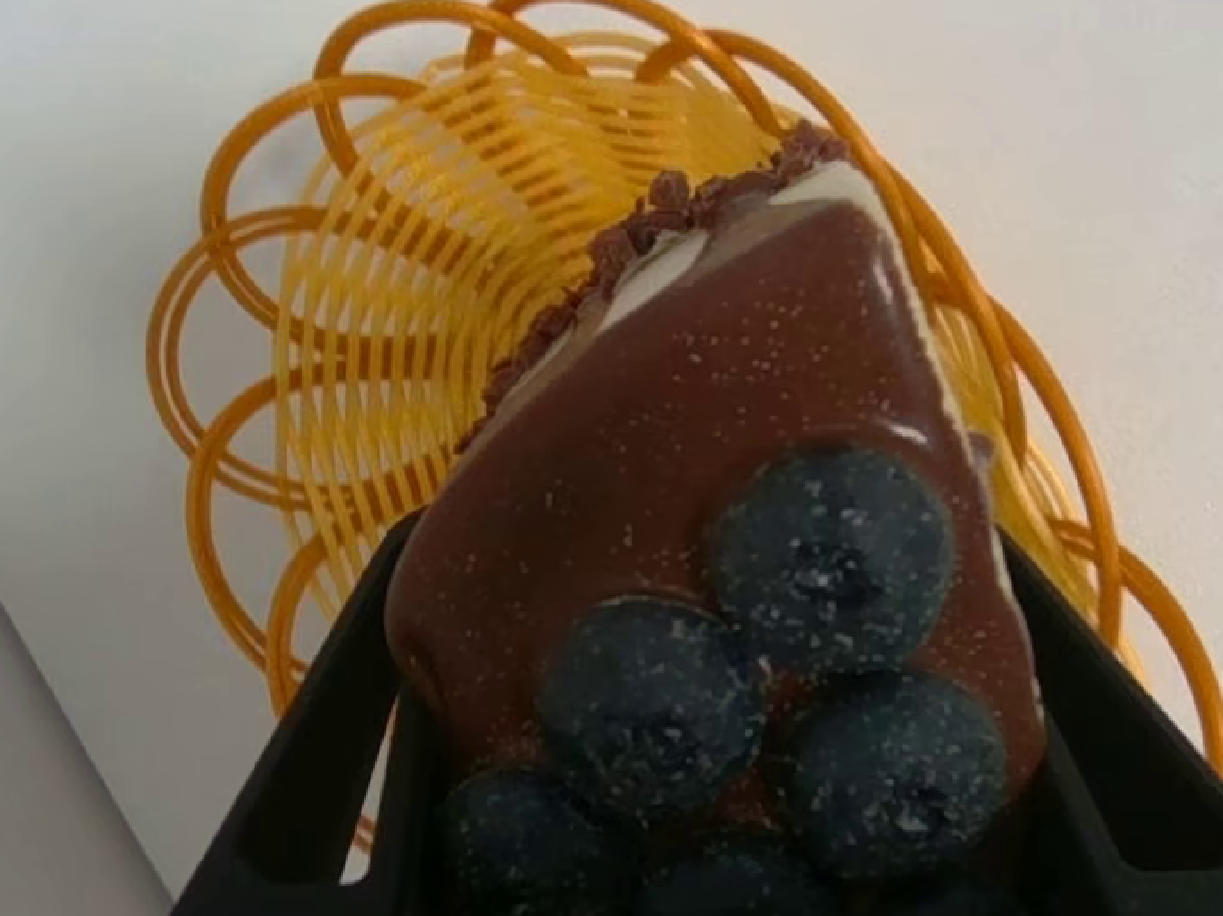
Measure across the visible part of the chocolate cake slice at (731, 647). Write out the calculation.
Real size ≈ 5.0 cm
Opposite edges: (433, 710), (1008, 590)
Size in pixels = sqrt((1008 - 433)^2 + (710 - 590)^2) = 587 px
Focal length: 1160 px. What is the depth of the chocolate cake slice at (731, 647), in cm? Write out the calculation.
Distance from the camera = focal length * real size / size in pixels = 1160 * 5.0 / 587 = 9.9 cm
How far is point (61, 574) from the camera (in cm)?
25.2
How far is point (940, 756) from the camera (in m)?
0.09
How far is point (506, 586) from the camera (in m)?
0.10
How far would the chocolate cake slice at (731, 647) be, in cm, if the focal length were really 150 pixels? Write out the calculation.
Distance from the camera = focal length * real size / size in pixels = 150 * 5.0 / 587 = 1.3 cm
